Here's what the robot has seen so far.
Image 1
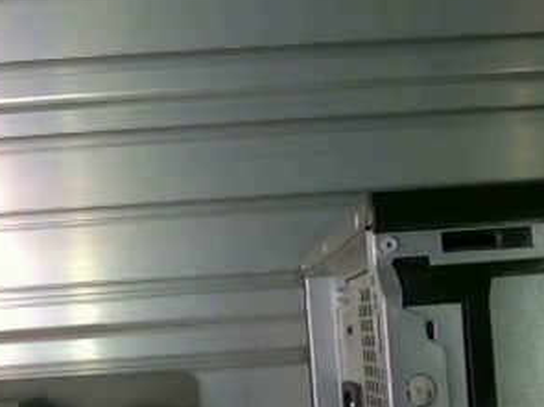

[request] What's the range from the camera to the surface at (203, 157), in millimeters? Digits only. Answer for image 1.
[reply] 386
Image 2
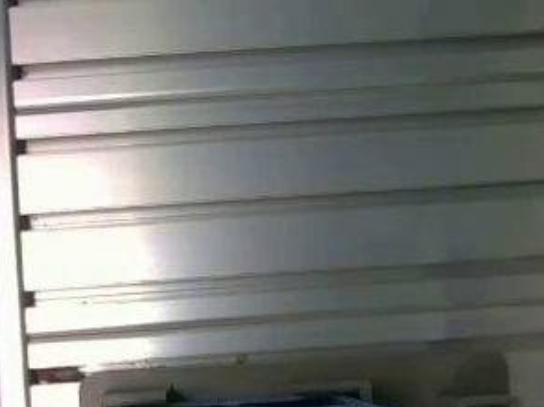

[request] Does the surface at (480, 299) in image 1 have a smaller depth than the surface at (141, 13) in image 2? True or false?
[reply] true
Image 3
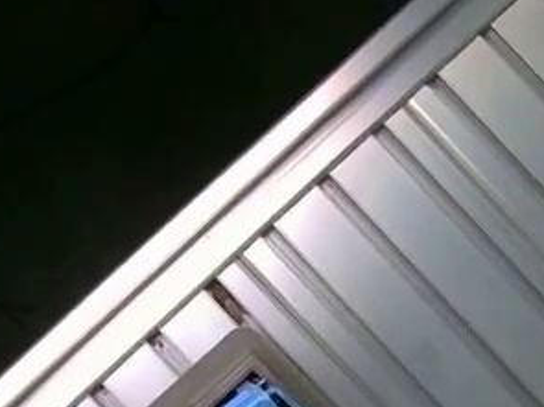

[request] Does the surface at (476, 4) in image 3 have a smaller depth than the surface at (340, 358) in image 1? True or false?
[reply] false
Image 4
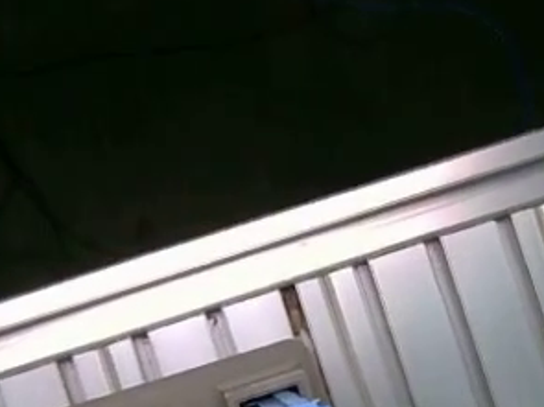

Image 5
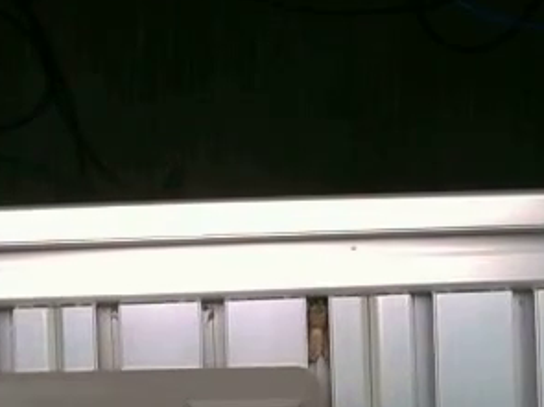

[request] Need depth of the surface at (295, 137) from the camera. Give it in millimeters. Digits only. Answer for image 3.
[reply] 389
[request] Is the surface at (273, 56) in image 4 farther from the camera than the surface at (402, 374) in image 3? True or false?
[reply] true
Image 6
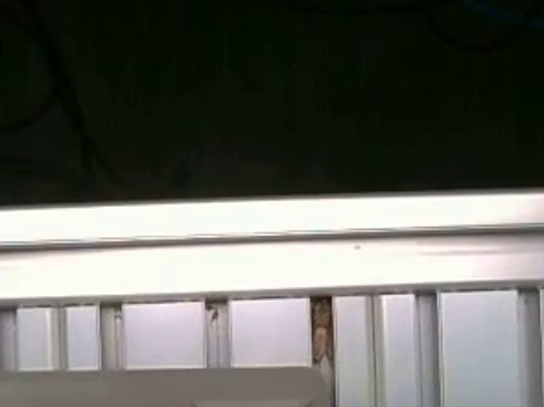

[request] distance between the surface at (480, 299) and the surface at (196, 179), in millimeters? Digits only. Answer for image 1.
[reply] 204
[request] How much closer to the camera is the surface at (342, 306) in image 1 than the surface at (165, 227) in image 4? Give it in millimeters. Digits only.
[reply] 841
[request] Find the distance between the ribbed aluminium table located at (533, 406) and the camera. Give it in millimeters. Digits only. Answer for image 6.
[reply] 276
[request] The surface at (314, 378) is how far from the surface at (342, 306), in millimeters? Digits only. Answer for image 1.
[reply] 41
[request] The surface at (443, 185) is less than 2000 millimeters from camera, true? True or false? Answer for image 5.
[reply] true
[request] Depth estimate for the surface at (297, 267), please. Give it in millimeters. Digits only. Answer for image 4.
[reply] 378
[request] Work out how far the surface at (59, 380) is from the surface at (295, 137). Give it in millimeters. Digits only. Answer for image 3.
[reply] 175
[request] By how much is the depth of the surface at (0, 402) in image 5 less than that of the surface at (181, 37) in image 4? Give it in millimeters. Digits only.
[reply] 996
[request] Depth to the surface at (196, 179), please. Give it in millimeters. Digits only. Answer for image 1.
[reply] 383
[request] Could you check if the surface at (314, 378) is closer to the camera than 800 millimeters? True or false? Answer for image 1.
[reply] true
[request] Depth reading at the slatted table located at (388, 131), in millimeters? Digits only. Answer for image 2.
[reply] 394
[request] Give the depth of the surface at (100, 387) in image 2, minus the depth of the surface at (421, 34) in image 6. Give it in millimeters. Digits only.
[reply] -814
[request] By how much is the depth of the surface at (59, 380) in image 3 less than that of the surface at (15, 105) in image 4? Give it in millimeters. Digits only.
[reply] 851
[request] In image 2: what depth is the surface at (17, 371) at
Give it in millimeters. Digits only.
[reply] 359
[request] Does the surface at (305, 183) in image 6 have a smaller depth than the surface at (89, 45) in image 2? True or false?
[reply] false
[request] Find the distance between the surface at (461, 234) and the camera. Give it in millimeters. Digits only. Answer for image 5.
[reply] 285
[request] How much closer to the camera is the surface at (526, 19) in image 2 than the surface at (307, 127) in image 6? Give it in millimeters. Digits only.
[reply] 728
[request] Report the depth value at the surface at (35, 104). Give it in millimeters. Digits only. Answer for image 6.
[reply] 1117
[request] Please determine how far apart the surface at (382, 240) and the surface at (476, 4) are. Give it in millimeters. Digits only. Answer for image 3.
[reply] 137
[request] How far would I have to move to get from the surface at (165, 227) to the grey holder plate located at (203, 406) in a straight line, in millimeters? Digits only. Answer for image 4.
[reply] 855
